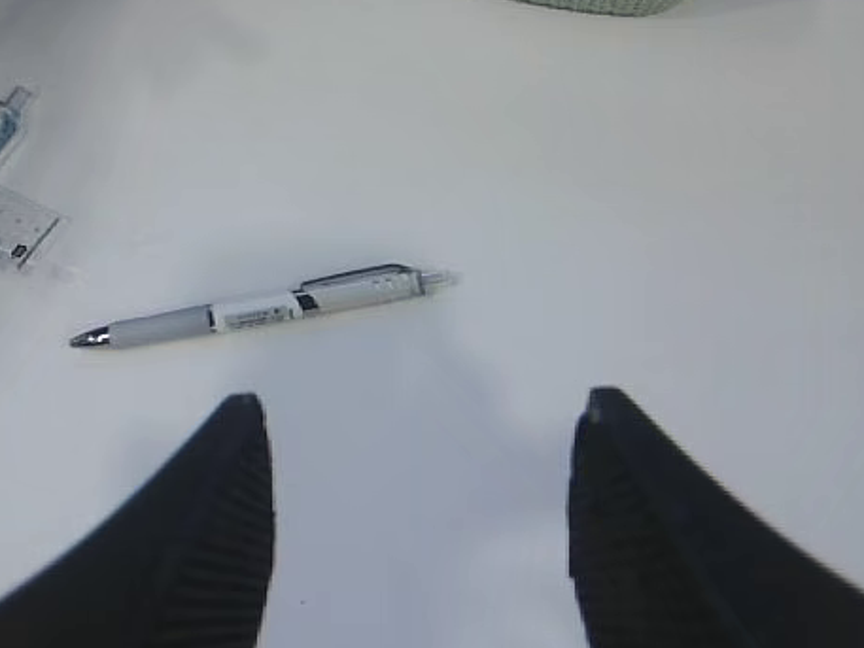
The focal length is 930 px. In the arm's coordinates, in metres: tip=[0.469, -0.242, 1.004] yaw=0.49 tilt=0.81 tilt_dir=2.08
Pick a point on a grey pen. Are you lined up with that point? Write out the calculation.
Grey pen: at (259, 308)
Where the gripper would land if lowered straight down: (423, 533)
Offset right in the image ≈ -0.064 m
Offset up in the image ≈ 0.085 m
Image right, in the arm's axes = (cos(yaw), sin(yaw)) = (cos(0.49), sin(0.49)) = (0.882, 0.471)
Image up, in the arm's axes = (-sin(yaw), cos(yaw)) = (-0.471, 0.882)
Move = offset right * image right + offset up * image up = -0.064 * (0.882, 0.471) + 0.085 * (-0.471, 0.882) = (-0.096, 0.045) m
New position = tip + move = (0.469, -0.242) + (-0.096, 0.045) = (0.373, -0.197) m
Distance to move = sqrt((-0.096)^2 + 0.045^2) = 0.106 m
Lined up (within 0.02 m)? 0.106 >= 0.02, so no
